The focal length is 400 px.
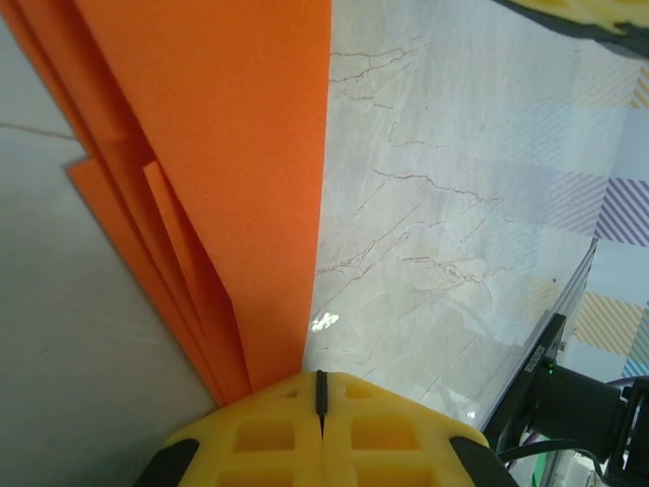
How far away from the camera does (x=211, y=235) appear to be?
60 millimetres

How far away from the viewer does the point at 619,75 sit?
1.070 feet

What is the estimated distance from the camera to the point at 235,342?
70mm

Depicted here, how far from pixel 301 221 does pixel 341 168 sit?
16mm

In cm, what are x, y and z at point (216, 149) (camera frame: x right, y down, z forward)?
(-1.5, -1.4, 5.7)

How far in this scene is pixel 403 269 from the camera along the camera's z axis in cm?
11.6

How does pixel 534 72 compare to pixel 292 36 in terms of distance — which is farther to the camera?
pixel 534 72

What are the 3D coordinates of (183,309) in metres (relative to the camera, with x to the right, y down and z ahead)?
(-0.021, 0.010, 0.061)

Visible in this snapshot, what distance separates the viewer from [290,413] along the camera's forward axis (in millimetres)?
71

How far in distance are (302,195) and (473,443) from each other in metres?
0.049

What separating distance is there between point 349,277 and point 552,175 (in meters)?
0.196

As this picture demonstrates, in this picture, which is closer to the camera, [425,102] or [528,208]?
[425,102]

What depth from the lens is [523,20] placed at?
138 millimetres

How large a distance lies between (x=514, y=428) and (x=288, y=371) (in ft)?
1.041

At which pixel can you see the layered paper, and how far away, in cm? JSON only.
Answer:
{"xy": [233, 152], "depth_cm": 6.0}

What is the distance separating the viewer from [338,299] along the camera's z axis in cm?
9.4

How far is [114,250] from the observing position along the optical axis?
5.1cm

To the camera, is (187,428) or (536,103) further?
(536,103)
